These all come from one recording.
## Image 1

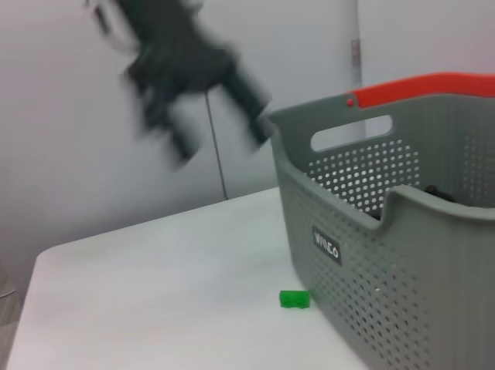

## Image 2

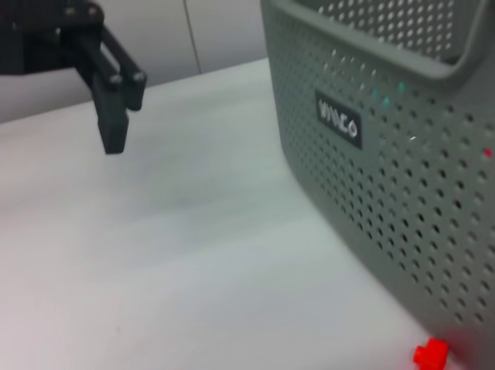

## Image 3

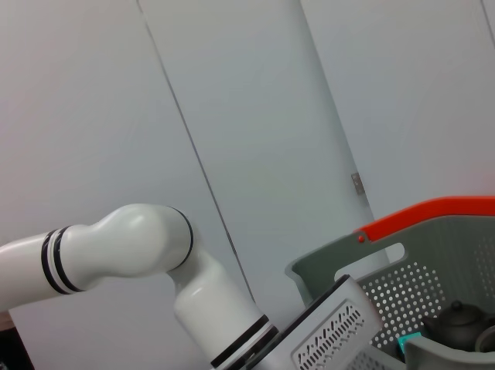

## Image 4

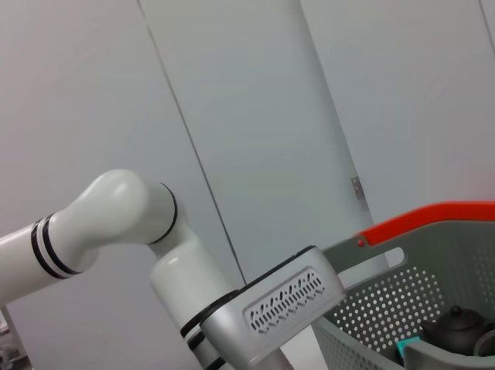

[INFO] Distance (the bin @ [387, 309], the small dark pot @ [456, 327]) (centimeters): 8
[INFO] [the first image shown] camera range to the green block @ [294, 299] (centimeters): 49
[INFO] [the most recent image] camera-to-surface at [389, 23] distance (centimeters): 62
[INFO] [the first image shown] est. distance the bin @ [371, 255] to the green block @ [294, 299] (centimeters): 18
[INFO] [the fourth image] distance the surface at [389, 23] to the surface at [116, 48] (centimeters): 43
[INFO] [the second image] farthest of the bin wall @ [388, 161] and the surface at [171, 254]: surface at [171, 254]
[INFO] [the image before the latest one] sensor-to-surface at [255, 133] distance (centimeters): 81
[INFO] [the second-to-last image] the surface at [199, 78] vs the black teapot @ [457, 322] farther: surface at [199, 78]
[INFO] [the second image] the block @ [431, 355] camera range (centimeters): 24
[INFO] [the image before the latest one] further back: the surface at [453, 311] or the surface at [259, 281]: surface at [259, 281]
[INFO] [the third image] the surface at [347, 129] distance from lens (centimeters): 81
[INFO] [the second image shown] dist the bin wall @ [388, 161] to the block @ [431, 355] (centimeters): 10
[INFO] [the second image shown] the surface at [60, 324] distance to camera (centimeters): 31
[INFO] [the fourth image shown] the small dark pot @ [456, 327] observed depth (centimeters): 59
